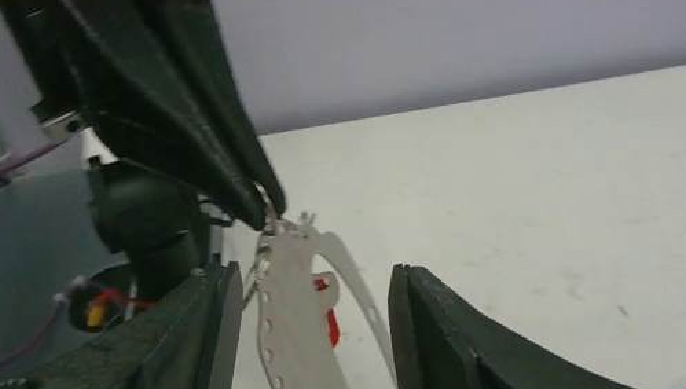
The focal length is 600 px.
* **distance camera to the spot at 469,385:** 7.9 centimeters
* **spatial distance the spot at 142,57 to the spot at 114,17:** 1.5 centimeters
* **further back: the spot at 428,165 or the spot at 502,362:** The spot at 428,165
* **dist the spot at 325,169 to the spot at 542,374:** 64.5 centimeters
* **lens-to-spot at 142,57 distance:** 19.4 centimeters
